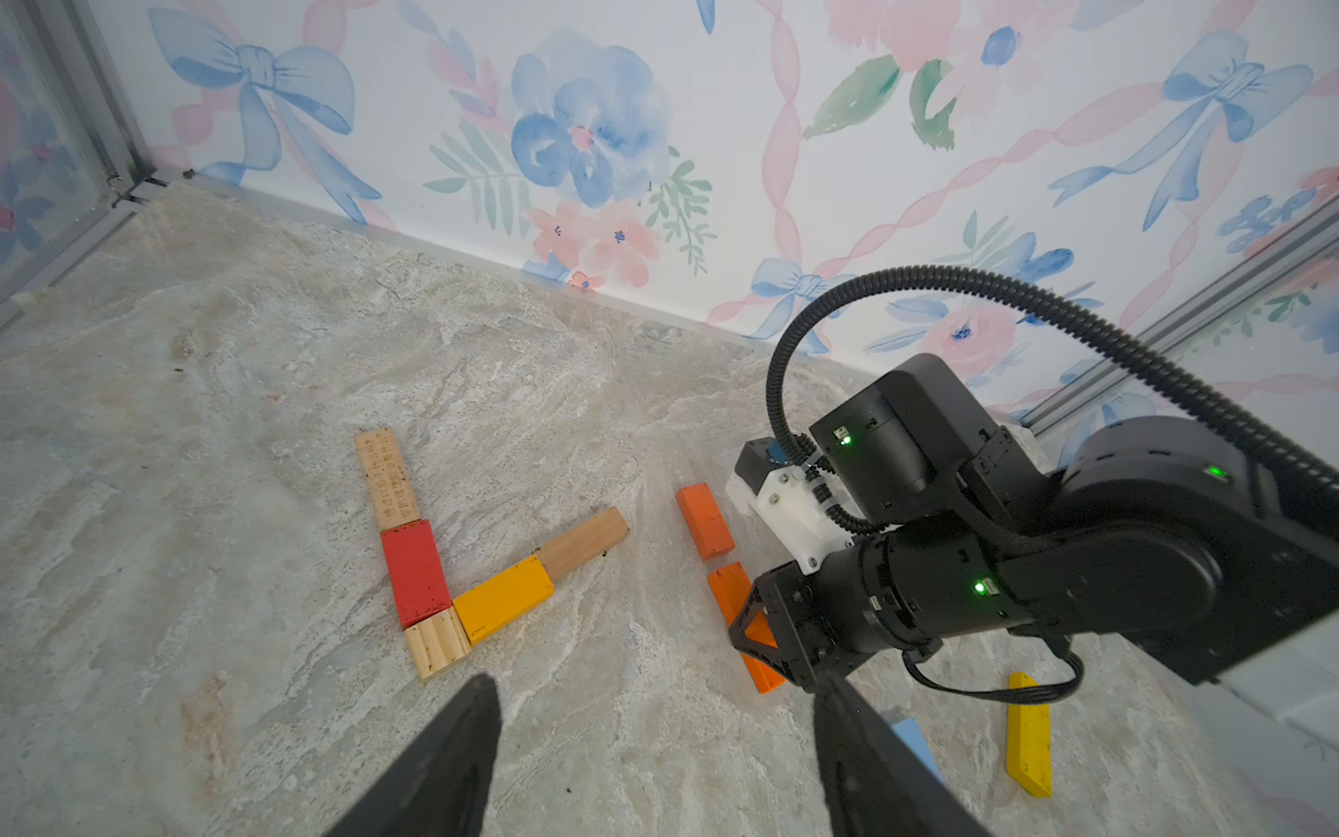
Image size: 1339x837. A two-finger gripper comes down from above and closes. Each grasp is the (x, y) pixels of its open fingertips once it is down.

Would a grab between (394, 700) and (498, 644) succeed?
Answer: No

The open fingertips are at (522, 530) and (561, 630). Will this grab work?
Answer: Yes

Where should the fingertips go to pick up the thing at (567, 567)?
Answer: [[358, 578], [458, 539]]

